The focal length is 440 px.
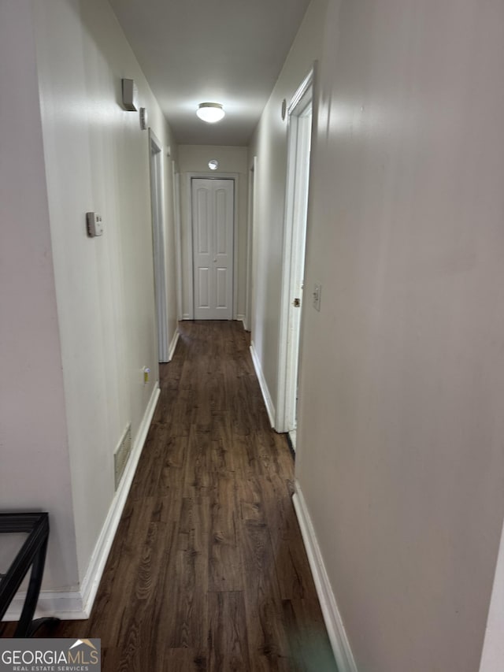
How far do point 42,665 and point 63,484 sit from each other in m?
0.53

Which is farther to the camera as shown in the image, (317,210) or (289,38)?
(289,38)

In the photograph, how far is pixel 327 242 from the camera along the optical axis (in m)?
1.75

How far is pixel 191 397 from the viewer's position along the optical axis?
369 cm

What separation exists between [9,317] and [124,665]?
119cm

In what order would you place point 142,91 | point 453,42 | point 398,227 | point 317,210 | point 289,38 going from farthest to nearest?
point 142,91 > point 289,38 > point 317,210 > point 398,227 > point 453,42

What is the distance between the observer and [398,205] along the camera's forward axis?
1040 millimetres

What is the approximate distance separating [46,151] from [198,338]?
168 inches

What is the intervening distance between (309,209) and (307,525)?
1.49 metres

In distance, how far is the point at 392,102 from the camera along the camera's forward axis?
1076 mm

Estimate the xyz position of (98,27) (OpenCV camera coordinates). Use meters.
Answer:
(-0.66, -1.32, 1.88)

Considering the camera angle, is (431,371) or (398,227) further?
(398,227)

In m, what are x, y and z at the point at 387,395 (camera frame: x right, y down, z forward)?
(0.34, 0.15, 1.09)

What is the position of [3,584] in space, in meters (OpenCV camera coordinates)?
(-0.71, 0.71, 1.25)

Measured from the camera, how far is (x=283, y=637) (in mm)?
1579

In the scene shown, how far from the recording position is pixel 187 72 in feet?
9.62

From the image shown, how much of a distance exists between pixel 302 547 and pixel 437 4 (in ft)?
6.54

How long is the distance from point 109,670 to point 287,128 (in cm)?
274

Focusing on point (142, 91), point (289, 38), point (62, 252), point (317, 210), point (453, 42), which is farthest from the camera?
point (142, 91)

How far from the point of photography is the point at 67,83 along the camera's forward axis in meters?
1.47

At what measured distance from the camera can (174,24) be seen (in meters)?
2.25

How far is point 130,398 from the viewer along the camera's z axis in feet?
8.34

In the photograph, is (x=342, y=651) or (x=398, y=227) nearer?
(x=398, y=227)
